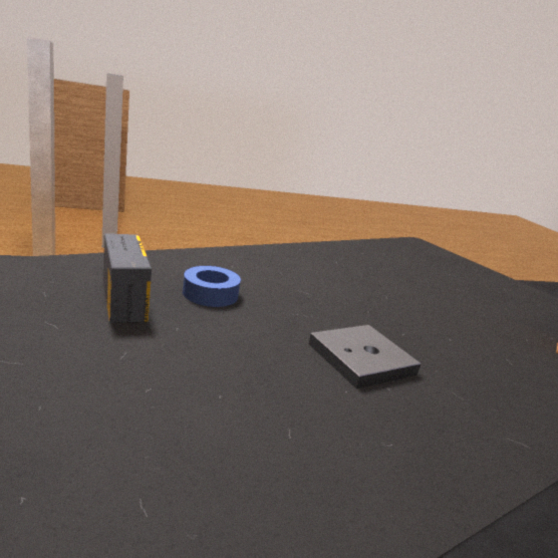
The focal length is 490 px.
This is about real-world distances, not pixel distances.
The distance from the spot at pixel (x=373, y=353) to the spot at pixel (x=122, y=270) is 215 millimetres.
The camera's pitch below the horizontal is 22 deg.
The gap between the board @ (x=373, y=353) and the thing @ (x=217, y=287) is 91 millimetres.
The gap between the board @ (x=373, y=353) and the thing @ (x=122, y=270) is 136 millimetres.
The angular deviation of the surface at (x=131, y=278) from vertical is 0 deg.
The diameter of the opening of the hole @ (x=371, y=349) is 13 millimetres.
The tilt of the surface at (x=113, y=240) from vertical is 90 deg.
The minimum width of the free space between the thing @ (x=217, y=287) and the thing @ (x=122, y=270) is 40 millimetres.
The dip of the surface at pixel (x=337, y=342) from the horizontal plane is 0 deg.
